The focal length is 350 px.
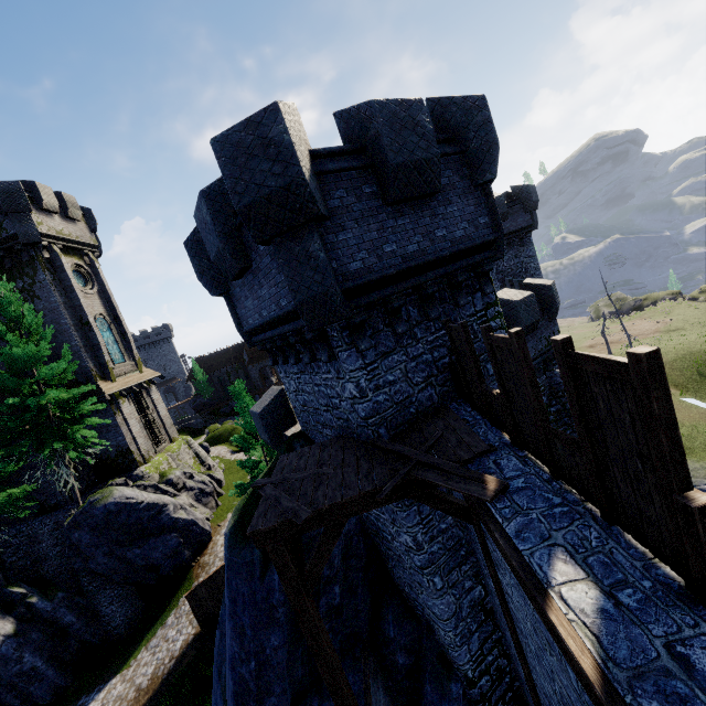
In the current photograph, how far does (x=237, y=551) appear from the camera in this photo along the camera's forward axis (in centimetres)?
841

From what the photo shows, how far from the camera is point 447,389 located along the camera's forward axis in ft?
27.3

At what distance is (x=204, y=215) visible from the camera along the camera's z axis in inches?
311

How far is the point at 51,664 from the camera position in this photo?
18.9 m

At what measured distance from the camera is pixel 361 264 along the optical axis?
6793mm

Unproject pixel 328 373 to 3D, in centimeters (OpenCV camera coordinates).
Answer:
(-57, 47, 806)

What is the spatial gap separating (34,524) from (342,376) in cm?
2628

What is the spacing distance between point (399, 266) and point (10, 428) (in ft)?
74.5

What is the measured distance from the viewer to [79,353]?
23.8m

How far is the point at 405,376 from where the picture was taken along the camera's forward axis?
7762 millimetres

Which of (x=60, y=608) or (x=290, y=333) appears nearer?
(x=290, y=333)

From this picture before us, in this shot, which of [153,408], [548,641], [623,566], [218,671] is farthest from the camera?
[153,408]

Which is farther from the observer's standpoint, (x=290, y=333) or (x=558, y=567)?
(x=290, y=333)

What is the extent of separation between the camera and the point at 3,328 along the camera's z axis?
1734 cm

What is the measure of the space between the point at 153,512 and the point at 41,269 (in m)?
17.3

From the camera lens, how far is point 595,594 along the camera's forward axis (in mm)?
3039

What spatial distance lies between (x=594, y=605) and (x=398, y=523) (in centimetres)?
535

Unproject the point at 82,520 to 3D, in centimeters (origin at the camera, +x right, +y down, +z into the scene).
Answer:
(-1480, 914, 1930)

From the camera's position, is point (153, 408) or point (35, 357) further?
point (153, 408)

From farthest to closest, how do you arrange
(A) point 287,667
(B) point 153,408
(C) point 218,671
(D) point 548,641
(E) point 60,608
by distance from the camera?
(B) point 153,408 > (E) point 60,608 > (C) point 218,671 > (A) point 287,667 > (D) point 548,641

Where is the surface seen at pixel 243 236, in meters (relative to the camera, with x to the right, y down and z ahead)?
(-2.45, -2.60, 7.89)

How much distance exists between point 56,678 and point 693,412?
1479 inches

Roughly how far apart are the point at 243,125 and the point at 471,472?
21.3 ft
